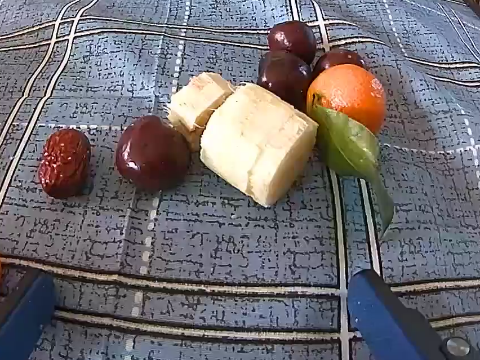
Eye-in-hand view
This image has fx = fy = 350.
If a divider were set up midway between the dark plum and the wrinkled red date, which compartment would the wrinkled red date end up in, from the camera's view: right or left?
left
A pointer held at the dark plum should indicate the wrinkled red date. Which way in the image does it aim horizontally, right or left?
left
